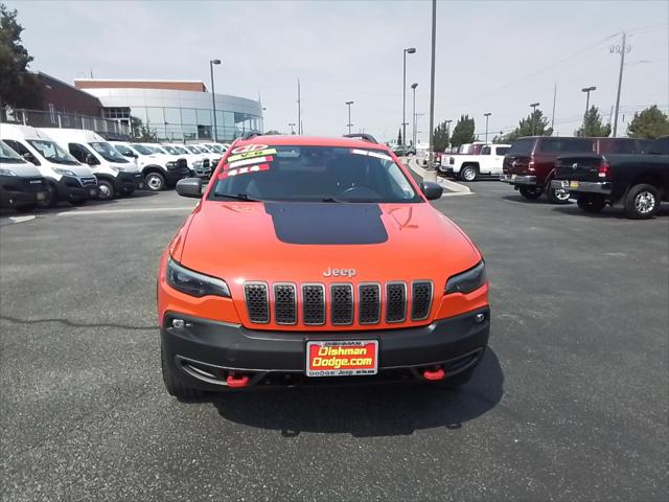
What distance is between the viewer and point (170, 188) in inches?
760

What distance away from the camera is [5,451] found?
2410 mm

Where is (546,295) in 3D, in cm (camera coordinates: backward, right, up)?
(-518, 242, -51)

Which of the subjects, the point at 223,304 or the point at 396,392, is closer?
the point at 223,304

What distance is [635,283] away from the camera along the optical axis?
18.8ft

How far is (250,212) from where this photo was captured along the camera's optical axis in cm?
308

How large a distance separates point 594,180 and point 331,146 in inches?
359

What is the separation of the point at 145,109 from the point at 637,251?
78595mm

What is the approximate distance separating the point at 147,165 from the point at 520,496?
1880cm

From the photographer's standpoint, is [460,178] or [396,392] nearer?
[396,392]

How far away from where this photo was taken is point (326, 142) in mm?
4277

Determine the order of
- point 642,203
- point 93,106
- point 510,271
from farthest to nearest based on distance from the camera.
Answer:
point 93,106
point 642,203
point 510,271

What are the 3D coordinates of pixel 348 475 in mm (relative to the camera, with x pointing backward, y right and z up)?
(-2311, 72, -1142)

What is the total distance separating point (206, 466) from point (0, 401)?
5.09 ft

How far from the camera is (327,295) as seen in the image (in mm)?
2252

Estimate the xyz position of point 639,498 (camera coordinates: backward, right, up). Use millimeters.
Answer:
(-2209, 1483, -1204)

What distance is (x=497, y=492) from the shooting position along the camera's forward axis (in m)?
2.22

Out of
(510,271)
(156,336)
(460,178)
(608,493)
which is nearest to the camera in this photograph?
(608,493)

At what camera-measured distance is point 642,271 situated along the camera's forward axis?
20.8 feet

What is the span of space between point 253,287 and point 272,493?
3.27 ft

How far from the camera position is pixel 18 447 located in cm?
245

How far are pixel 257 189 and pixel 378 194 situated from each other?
3.19ft

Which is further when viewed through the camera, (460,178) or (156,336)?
(460,178)
